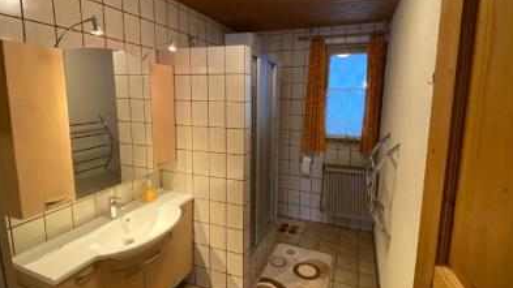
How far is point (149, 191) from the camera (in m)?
1.899
